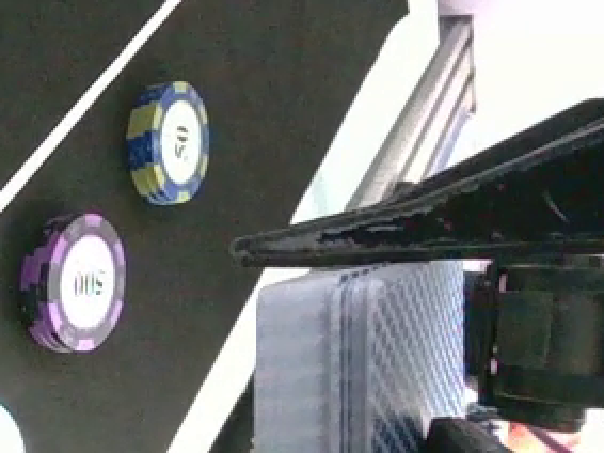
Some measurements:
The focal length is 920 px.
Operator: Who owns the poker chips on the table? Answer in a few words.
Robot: Can't tell from the photo
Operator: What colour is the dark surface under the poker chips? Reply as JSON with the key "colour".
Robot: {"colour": "black"}
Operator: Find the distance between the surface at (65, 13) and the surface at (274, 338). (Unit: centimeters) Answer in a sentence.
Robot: Measured point to point, the surface at (65, 13) and the surface at (274, 338) are 18cm apart.
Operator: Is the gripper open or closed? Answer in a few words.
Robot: Can't tell; only one jaw is clear
